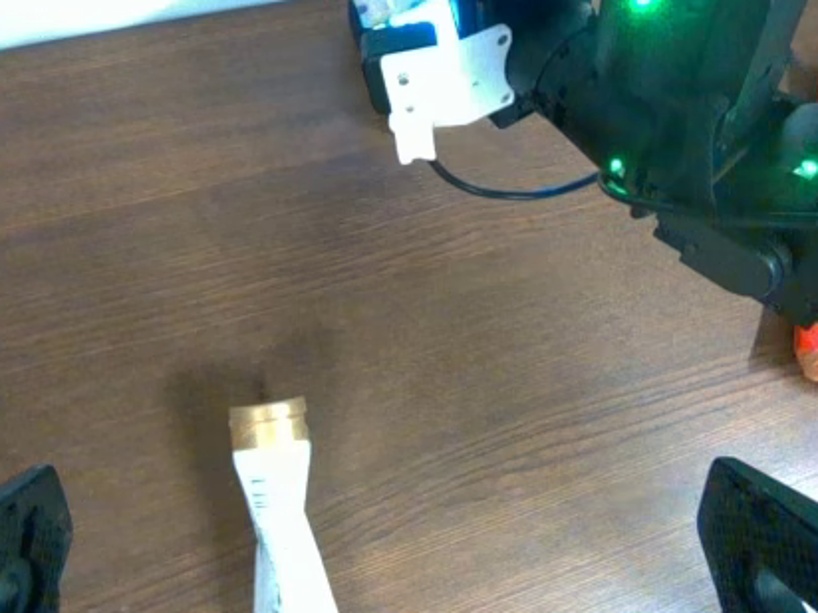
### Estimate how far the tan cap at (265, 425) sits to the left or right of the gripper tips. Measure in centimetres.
7.5 centimetres left

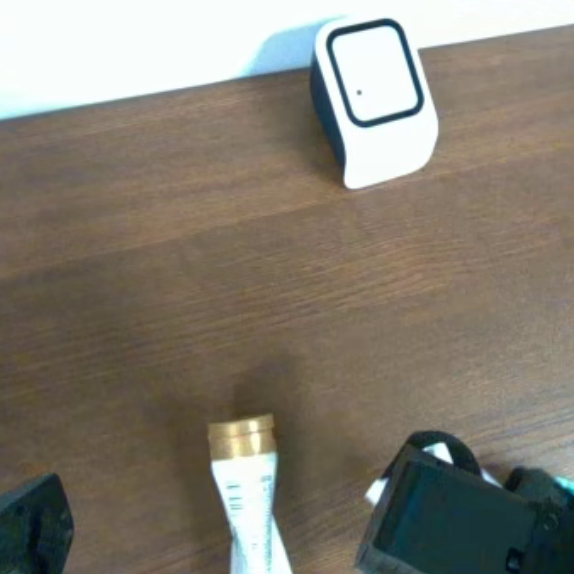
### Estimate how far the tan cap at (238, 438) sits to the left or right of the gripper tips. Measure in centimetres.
7.5 centimetres left

